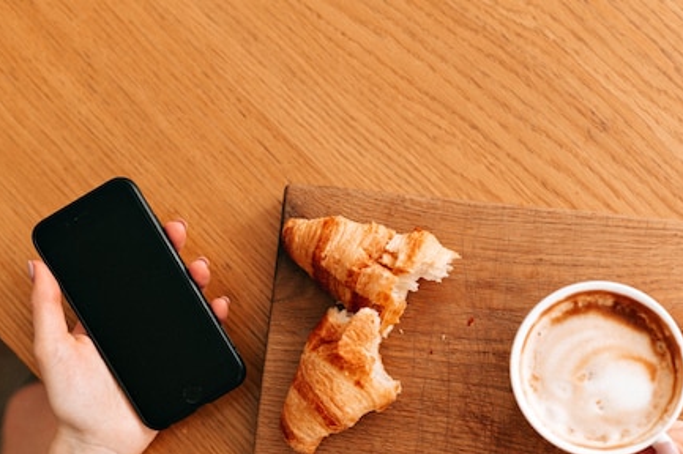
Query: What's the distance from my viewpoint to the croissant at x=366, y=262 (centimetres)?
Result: About 74.0 centimetres
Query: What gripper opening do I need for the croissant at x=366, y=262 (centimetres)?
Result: About 5.1 centimetres
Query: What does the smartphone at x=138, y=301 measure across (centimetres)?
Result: About 6.9 centimetres
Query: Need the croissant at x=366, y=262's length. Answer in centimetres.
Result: About 9.2 centimetres
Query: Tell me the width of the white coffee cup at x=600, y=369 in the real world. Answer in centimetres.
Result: About 9.8 centimetres
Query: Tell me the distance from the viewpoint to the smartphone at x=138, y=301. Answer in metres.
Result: About 0.763 metres
